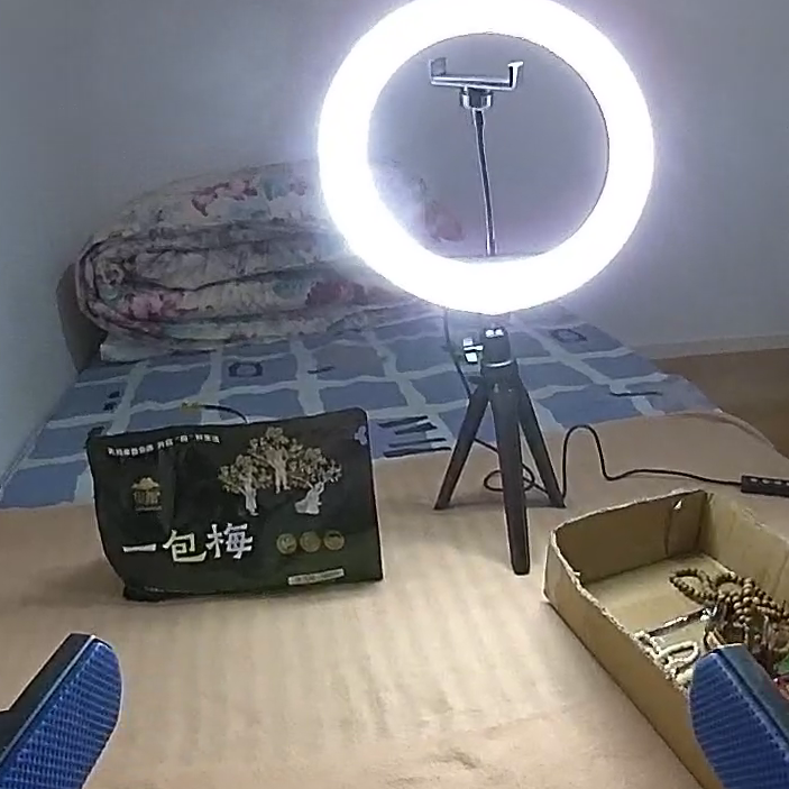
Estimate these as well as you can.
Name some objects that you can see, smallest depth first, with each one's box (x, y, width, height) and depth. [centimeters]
- black snack bag: [86, 409, 297, 190], 55.6 cm
- folded floral quilt: [74, 162, 388, 198], 124.3 cm

